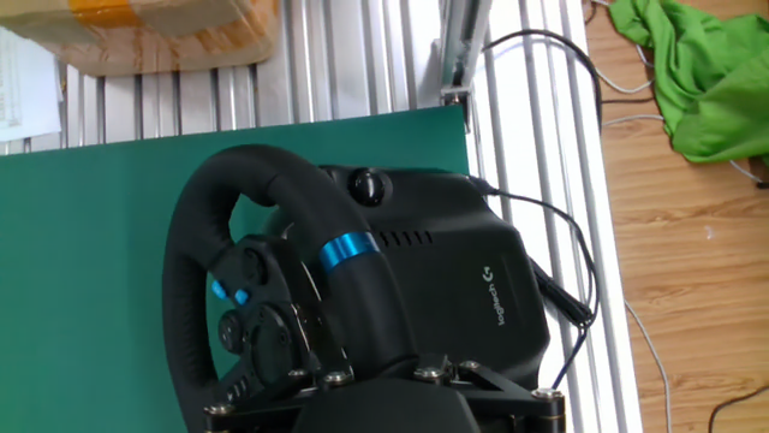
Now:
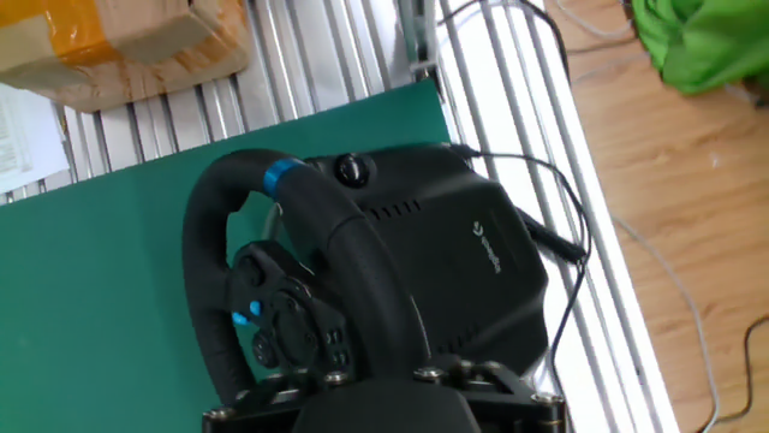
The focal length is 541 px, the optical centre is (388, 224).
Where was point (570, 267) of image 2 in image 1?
[571, 327]
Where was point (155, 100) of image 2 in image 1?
[166, 76]
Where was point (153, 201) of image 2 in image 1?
[144, 181]
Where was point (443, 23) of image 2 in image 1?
[483, 51]
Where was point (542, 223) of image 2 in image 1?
[551, 276]
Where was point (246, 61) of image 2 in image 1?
[270, 53]
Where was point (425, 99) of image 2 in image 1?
[451, 125]
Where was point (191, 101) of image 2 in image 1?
[204, 84]
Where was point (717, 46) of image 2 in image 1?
[731, 121]
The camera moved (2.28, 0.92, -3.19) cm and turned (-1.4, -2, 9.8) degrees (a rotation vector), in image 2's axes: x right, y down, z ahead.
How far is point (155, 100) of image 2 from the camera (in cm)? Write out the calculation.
Match in image 1: (166, 76)
Lens distortion: small
Without the rotation = (166, 76) rotated by (1.4, 2, -9.8) degrees = (164, 102)
Disparity in x = 164 - 155 = 9 px, too small to triangulate
Depth ≈ 59.3 cm
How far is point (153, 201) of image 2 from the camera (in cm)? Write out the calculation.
Match in image 1: (144, 181)
Lens distortion: small
Without the rotation = (144, 181) rotated by (1.4, 2, -9.8) degrees = (161, 209)
Disparity in x = 161 - 153 = 8 px, too small to triangulate
Depth ≈ 57.8 cm
